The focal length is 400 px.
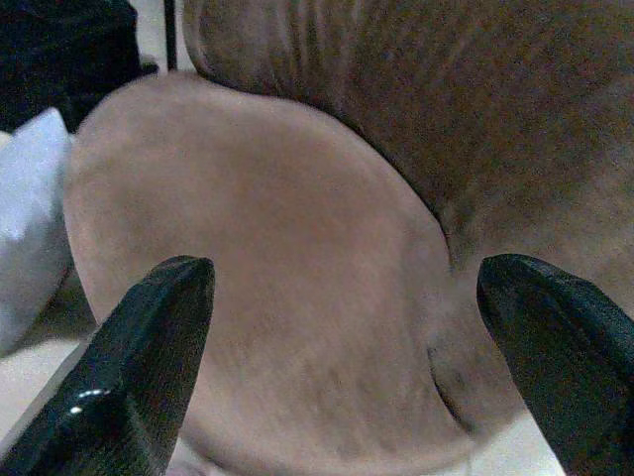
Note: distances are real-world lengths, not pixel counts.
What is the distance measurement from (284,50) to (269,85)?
0.236ft

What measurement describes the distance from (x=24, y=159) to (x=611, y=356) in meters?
0.719

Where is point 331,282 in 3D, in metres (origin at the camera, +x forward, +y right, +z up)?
(0.497, 0.019, -0.059)

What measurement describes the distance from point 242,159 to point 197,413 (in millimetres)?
342

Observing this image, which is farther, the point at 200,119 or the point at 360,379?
the point at 200,119

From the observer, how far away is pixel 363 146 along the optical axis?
0.722 metres

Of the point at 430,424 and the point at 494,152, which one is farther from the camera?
the point at 494,152

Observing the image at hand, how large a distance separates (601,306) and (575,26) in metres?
0.579

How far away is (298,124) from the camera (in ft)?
2.324

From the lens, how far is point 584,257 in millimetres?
347

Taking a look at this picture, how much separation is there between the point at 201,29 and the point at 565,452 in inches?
30.73

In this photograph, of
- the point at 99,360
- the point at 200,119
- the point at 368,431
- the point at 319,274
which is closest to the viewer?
the point at 99,360

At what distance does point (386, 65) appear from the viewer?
2.175 feet

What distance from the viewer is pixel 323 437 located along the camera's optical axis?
0.410m

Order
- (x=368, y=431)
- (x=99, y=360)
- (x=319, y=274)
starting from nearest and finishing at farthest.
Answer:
(x=99, y=360)
(x=368, y=431)
(x=319, y=274)

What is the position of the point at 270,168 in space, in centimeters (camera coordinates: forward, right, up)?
(59.3, -6.6, 9.7)

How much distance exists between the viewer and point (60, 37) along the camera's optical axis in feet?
3.297

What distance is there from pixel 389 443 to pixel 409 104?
491 millimetres

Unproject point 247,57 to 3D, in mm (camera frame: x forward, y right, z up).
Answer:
(720, -123, 317)

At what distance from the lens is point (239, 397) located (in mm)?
409

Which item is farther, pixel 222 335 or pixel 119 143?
pixel 119 143

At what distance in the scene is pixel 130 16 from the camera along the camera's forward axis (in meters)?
1.168

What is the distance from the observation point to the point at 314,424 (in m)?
0.412
